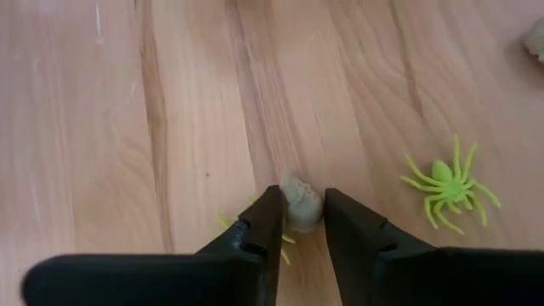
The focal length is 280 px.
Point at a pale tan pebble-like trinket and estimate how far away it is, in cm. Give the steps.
Position in the image: (304, 201)
Opposite edges: (298, 177), (309, 231)
Apparent size = sqrt((309 - 298)^2 + (231 - 177)^2) = 55 px
Physical size ≈ 2.0 cm
Depth = focal length * physical size / apparent size = 280 * 2.0 / 55 = 10.2 cm
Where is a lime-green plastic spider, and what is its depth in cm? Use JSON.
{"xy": [450, 182], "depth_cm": 9.5}
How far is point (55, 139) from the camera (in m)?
0.136
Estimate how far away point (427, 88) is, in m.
0.105
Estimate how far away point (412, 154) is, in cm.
10.3
